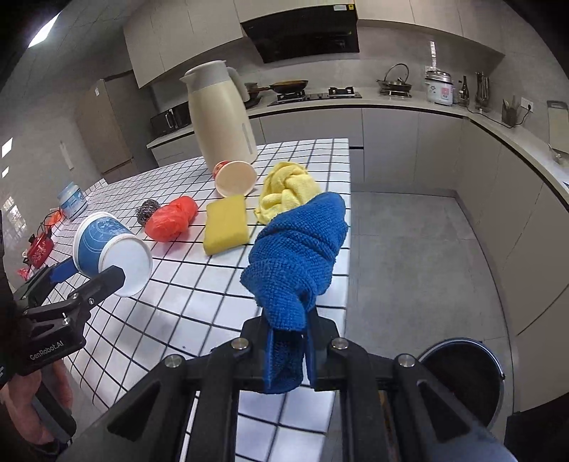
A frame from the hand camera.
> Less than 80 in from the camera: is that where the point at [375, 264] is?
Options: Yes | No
Yes
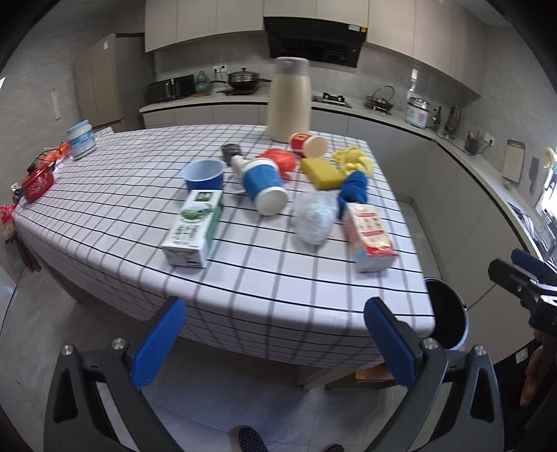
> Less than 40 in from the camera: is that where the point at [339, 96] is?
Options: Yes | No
No
